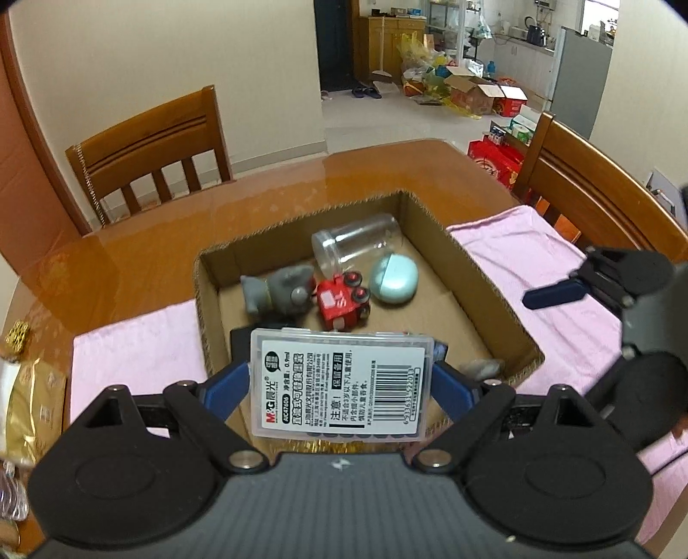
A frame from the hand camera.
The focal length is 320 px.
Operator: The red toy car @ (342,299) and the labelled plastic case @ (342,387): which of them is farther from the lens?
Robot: red toy car
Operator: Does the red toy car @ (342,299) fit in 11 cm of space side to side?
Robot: Yes
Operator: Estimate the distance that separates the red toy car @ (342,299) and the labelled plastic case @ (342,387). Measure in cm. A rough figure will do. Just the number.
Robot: 17
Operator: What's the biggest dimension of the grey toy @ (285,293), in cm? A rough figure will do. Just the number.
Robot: 7
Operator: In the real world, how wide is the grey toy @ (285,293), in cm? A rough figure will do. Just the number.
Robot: 4
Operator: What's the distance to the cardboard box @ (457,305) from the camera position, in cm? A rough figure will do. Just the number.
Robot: 32
